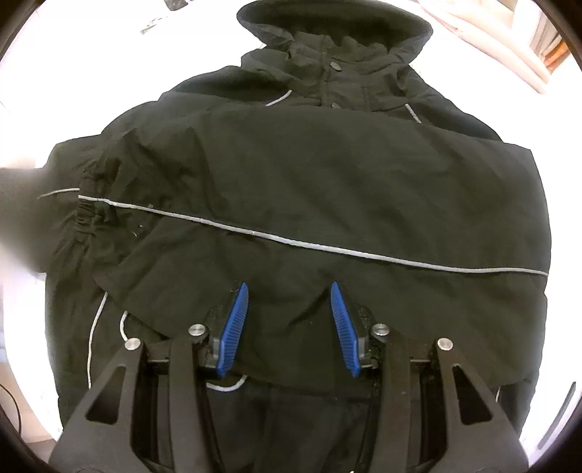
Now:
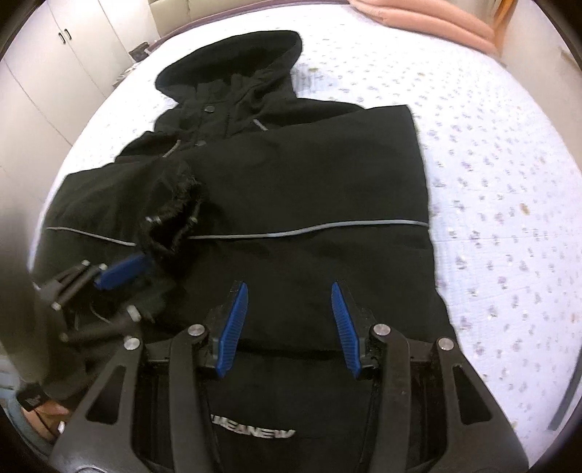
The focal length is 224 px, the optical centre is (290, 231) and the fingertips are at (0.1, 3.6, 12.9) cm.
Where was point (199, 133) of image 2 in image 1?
[331, 92]
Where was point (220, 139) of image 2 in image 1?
[362, 111]
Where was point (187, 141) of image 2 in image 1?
[307, 96]
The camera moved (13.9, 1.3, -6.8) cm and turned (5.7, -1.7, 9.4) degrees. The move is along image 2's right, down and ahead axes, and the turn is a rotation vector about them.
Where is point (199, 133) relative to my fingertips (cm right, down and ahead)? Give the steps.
Match in image 1: (331, 92)
Lens distortion: too large to triangulate
Estimated depth ≈ 25.6 cm
Right of the camera ≈ -11.9 cm
Down from the camera ≈ -12.9 cm
Offset = (right, down, depth) − fingertips = (-11.9, -12.9, 25.6) − (0.1, 3.6, 12.9) = (-12.0, -16.5, 12.7) cm
Between the fingers? no
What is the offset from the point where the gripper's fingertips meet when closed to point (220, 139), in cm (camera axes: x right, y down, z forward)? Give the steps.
Match in image 1: (362, 111)
Lens distortion: too large to triangulate
Estimated depth ≈ 24.8 cm
Right of the camera ≈ -8.5 cm
Down from the camera ≈ -11.3 cm
Offset = (right, down, depth) − fingertips = (-8.5, -11.3, 24.8) − (0.1, 3.6, 12.9) = (-8.6, -14.9, 11.9) cm
Between the fingers? no
